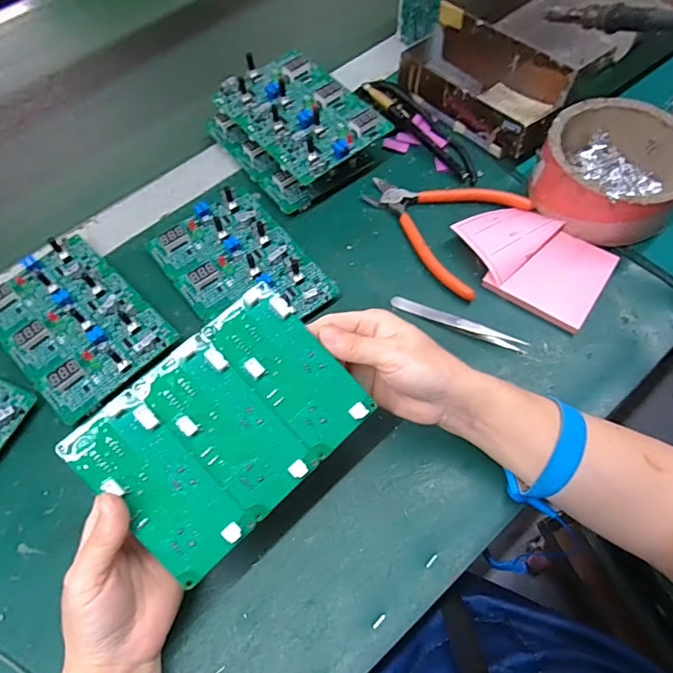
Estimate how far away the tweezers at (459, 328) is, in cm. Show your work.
Edges: (390, 300), (525, 348)
Real size across the line of sight ~ 11.8 cm
Size in pixels = sqrt((525 - 390)**2 + (348 - 300)**2) = 143 px
Focal length ~ 470 px
Depth = focal length * real size / size in pixels = 470 * 11.8 / 143 = 38.8 cm
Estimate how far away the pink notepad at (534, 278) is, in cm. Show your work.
Edges: (451, 224), (597, 302)
Real size across the line of sight ~ 14.0 cm
Size in pixels = sqrt((597 - 451)**2 + (302 - 224)**2) = 166 px
Depth = focal length * real size / size in pixels = 470 * 14.0 / 166 = 39.6 cm
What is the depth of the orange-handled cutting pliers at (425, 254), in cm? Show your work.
Edges: (363, 197), (533, 208)
Real size across the line of sight ~ 15.5 cm
Size in pixels = sqrt((533 - 363)**2 + (208 - 197)**2) = 170 px
Depth = focal length * real size / size in pixels = 470 * 15.5 / 170 = 42.9 cm
